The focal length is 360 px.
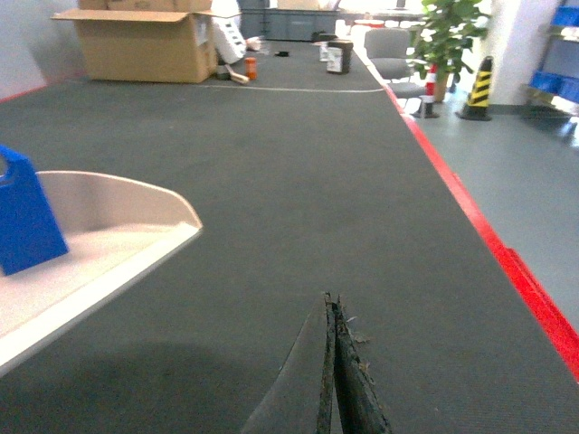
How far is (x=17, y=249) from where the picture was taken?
27.4cm

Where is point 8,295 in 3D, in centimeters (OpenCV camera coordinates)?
(-20.5, 5.0, 25.7)

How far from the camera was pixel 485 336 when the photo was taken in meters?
0.390

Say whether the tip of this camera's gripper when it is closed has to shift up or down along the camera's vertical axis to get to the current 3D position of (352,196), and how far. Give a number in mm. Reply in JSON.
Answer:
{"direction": "up", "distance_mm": 75}

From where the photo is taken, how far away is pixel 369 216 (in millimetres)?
608

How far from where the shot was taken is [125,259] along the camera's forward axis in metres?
0.284

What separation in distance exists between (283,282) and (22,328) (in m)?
0.284

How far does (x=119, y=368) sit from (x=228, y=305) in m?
0.125

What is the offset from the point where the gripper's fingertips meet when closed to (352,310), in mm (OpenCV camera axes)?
(56, 76, 317)

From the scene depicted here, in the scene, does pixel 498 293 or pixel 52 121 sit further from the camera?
pixel 52 121

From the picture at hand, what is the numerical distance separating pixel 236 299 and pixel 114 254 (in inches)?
6.61

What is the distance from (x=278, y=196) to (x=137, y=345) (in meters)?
0.362

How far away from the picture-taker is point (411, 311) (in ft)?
1.379

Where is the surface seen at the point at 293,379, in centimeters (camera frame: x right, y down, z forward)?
(0.0, 2.9, 6.9)

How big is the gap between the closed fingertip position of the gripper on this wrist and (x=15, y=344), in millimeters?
194

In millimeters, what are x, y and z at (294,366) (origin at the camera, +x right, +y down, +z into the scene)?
(0, 29, 74)

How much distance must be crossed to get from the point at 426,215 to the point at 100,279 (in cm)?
51.4

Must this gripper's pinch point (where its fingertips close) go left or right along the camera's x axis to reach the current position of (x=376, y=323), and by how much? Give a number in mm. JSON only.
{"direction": "right", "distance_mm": 81}

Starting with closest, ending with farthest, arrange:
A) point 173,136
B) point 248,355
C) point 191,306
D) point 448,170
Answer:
point 248,355 < point 191,306 < point 448,170 < point 173,136

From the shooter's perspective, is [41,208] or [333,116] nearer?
[41,208]

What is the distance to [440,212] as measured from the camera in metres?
0.628

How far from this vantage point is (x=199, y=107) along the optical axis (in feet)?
3.761

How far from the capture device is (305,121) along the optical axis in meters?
1.039

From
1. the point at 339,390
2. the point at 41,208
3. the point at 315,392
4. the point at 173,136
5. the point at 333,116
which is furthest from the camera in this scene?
the point at 333,116

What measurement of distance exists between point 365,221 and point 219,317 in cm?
29.3

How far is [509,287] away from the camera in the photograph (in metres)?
0.459

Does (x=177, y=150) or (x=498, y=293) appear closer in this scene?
(x=498, y=293)
